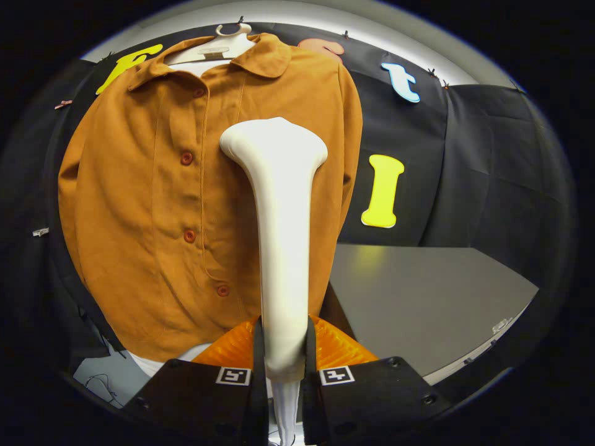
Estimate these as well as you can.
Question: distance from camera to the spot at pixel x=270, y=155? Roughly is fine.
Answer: From the viewpoint of this photo, the spot at pixel x=270, y=155 is 14 cm away.

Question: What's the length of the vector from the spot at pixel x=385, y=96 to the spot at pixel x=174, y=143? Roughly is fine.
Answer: From the spot at pixel x=385, y=96 to the spot at pixel x=174, y=143 it is 80 cm.

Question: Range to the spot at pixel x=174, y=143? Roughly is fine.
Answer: From where the picture was taken, the spot at pixel x=174, y=143 is about 17 cm away.

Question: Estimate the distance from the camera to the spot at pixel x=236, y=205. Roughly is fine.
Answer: Seen from the camera, the spot at pixel x=236, y=205 lies at a depth of 20 cm.

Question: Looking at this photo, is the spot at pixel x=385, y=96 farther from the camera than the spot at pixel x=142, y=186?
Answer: yes

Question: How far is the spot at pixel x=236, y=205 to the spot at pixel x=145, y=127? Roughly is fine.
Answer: Measured in 3D, the distance from the spot at pixel x=236, y=205 to the spot at pixel x=145, y=127 is 16 cm.

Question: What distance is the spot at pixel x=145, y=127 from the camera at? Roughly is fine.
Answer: The spot at pixel x=145, y=127 is at a depth of 16 cm.

